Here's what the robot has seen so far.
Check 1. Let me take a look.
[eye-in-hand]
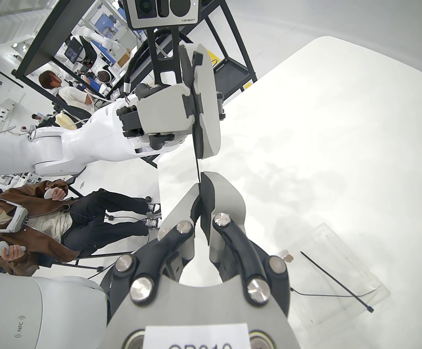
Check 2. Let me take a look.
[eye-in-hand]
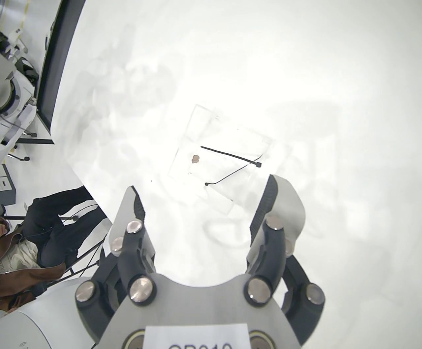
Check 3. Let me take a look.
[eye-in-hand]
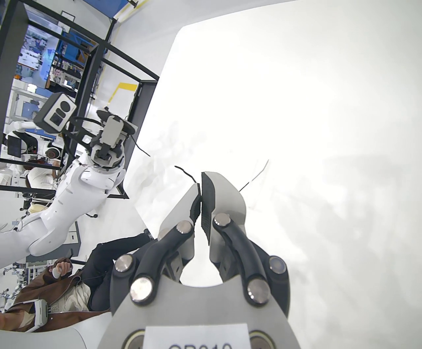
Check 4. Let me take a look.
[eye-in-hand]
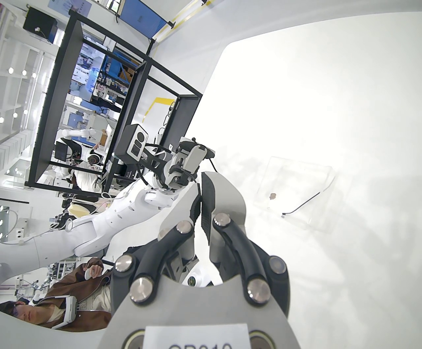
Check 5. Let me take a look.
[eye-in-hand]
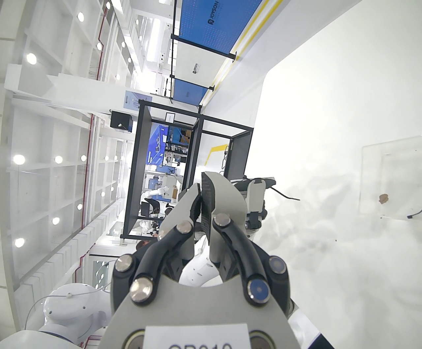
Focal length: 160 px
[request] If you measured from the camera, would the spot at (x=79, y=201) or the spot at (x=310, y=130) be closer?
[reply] the spot at (x=310, y=130)
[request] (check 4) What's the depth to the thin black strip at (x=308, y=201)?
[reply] 25.2 cm
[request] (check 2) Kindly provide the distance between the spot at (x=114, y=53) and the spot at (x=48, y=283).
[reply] 122.3 cm
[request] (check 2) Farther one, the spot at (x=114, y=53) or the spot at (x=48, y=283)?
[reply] the spot at (x=48, y=283)
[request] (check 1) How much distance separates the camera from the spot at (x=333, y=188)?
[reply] 23.6 cm
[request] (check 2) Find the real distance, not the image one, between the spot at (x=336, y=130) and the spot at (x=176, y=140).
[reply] 20.0 cm
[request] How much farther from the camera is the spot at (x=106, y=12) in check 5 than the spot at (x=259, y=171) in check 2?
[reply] 330.1 cm
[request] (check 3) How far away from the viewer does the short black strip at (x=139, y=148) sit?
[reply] 55.3 cm
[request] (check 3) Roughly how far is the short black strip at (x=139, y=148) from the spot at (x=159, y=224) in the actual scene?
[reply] 27.7 cm
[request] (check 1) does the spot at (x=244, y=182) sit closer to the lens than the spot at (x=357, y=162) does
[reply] no
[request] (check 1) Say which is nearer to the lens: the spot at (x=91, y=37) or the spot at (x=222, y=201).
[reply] the spot at (x=222, y=201)
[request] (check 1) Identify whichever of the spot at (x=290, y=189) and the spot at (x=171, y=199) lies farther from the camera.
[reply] the spot at (x=171, y=199)
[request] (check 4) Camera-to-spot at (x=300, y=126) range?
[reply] 29.0 cm
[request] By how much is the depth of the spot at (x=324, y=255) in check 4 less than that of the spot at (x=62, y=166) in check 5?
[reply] 327.2 cm
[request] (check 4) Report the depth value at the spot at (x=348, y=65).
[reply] 24.7 cm
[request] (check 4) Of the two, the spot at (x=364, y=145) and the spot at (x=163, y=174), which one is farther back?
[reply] the spot at (x=163, y=174)
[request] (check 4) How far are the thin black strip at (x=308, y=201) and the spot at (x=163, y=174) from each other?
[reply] 26.7 cm
